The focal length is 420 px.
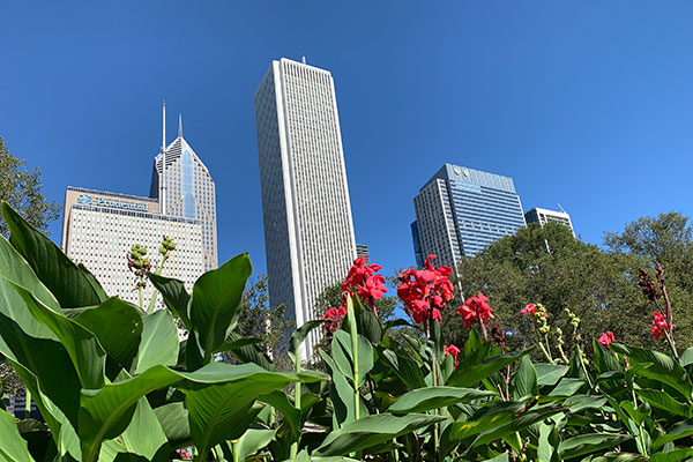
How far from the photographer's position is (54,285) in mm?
763

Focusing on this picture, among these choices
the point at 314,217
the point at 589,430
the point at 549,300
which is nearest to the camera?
the point at 589,430

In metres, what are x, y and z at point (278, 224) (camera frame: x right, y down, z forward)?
(-10.70, -1.01, 66.75)

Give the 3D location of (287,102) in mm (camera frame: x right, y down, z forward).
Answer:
(-9612, -20809, 68125)

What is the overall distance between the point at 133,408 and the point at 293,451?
42 cm

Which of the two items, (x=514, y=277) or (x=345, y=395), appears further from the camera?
(x=514, y=277)

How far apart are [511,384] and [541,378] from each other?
0.59 meters

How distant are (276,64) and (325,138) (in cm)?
1535

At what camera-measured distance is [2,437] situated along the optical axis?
60 cm

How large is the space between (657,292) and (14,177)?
542 inches

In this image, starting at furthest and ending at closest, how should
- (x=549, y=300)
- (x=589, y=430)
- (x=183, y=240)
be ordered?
(x=183, y=240) > (x=549, y=300) > (x=589, y=430)

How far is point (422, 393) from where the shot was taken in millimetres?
884

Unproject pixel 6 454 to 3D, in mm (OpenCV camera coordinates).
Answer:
(-473, 311, 586)

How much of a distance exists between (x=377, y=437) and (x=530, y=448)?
819mm

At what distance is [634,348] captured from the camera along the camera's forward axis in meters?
1.53

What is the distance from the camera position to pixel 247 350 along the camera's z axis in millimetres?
1125

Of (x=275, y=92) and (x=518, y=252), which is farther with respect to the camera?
(x=275, y=92)

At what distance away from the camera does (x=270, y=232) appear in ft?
230

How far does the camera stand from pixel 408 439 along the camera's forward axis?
1.10 m

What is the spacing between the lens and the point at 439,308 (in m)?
1.66

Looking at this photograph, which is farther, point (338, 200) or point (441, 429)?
point (338, 200)

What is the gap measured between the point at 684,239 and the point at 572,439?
25.5 m

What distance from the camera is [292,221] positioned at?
6297cm
